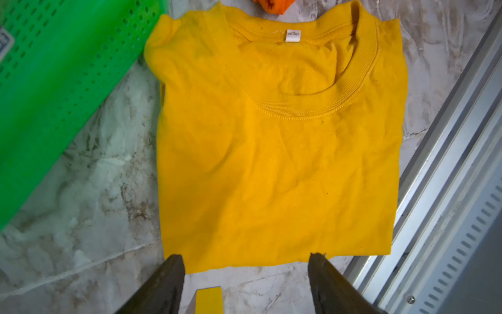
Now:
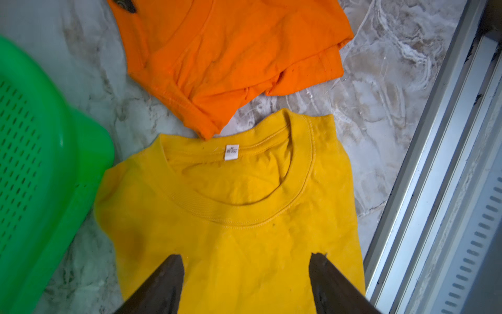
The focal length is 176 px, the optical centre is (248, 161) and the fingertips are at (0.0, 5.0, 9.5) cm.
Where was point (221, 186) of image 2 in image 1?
[274, 73]
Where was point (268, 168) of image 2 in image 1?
[328, 60]
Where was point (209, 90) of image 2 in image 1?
out of view
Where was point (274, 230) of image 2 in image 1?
[322, 127]
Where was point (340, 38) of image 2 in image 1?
out of view
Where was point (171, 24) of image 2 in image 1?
out of view
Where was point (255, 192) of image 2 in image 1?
[309, 85]
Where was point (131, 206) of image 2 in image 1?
[185, 60]
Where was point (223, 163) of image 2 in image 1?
[283, 44]
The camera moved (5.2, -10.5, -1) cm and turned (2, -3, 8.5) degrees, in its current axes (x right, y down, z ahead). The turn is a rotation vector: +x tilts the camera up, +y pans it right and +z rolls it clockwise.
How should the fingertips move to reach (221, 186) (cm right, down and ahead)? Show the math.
Match in image 1: (274, 73)
Lens distortion: small
With the camera's turn undone = (274, 73) rotated by (-2, 3, -8.5) degrees = (270, 76)
Shift in y = 76 - 186 = -110 px
Pixels from centre = 76 - 161 = -85 px
Depth = (focal length * move down - pixels from centre * move ahead) / shift = (176 * (-10.5) - (-85) * (-1)) / (-110) = (-1848 - 85) / (-110) = -1933 / (-110) = 17.6 cm
Right of the camera = (x - centre x) * depth / focal length = (221 - 248) * 17.6 / 176 = -2.7 cm
Down from the camera = (y - centre y) * depth / focal length = (186 - 161) * 17.6 / 176 = 2.5 cm
Offset = (right, down, depth) - fingertips = (-2.7, 2.5, 17.6) - (0.0, 5.0, 9.5) = (-2.7, -2.5, 8.1) cm
Would the fingertips close on that exact spot? no
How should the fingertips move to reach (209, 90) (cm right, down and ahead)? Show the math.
Match in image 1: out of view, so can't triangulate
Depth ≈ 16.2 cm
Right of the camera ≈ -3.6 cm
Down from the camera ≈ -6.1 cm
Offset = (right, down, depth) - fingertips = (-3.6, -6.1, 16.2) - (0.0, 5.0, 9.5) = (-3.6, -11.1, 6.7) cm
Would the fingertips close on that exact spot? no
